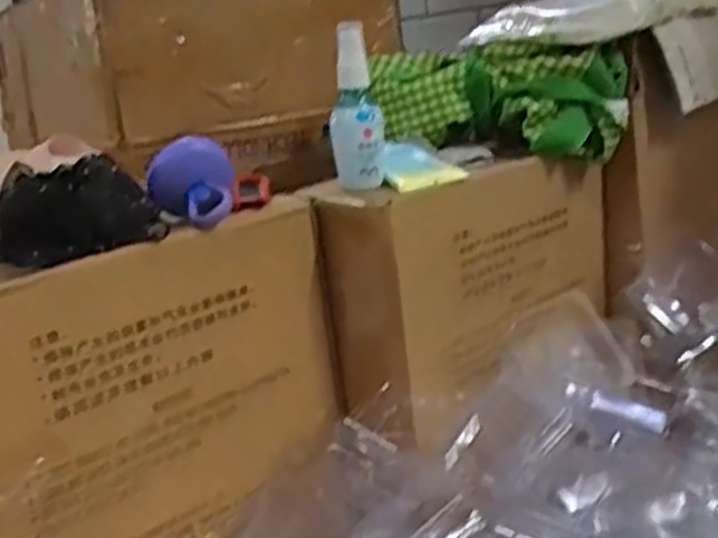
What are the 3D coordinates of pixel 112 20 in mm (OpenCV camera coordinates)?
(-223, -224, 776)

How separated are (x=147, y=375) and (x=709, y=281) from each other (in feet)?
1.700

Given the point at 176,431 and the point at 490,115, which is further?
the point at 490,115

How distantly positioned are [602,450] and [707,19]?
41.4 cm

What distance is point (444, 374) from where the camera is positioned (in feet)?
2.125

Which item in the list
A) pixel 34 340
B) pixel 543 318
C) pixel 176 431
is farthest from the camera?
pixel 543 318

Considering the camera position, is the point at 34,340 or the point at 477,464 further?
the point at 477,464

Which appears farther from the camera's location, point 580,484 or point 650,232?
point 650,232

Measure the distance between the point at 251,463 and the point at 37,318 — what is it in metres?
0.196

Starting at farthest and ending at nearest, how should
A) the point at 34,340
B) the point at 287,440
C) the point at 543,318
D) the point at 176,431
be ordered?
the point at 543,318, the point at 287,440, the point at 176,431, the point at 34,340

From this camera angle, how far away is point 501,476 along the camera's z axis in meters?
0.590

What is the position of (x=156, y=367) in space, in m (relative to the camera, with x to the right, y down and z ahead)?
(-0.130, 0.063, 0.554)

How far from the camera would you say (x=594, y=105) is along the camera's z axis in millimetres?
702

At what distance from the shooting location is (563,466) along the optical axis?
60.7 centimetres

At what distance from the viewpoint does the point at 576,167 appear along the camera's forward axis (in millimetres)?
757

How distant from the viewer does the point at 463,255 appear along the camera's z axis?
25.56 inches

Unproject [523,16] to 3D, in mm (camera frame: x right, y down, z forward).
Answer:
(141, -217, 738)

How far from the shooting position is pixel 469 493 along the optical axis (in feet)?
1.893

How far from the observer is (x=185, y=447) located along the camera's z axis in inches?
22.68

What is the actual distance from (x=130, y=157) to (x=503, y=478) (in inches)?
16.43

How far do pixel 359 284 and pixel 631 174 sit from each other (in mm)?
297

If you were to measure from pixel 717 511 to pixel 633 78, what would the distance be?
14.40 inches

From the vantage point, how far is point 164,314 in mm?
554
